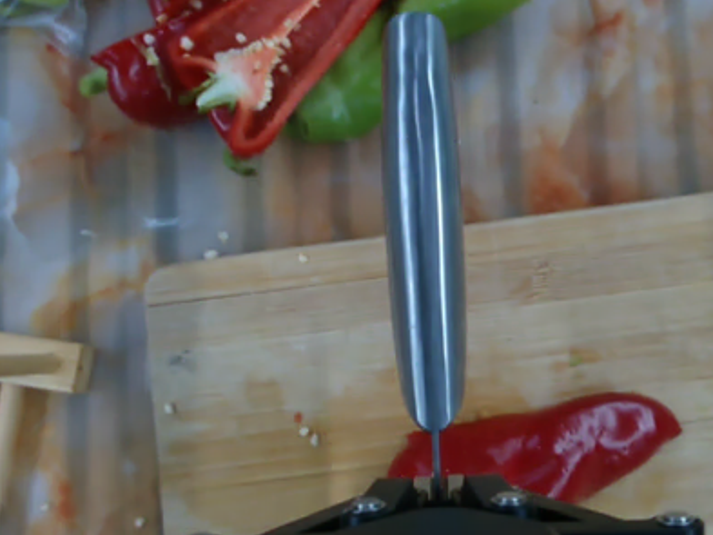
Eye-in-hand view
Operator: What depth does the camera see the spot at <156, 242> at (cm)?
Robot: 39.1 centimetres
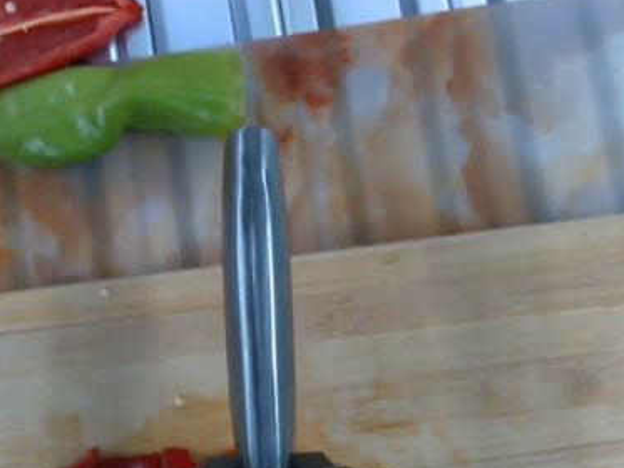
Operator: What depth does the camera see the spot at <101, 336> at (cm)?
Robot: 32.4 centimetres
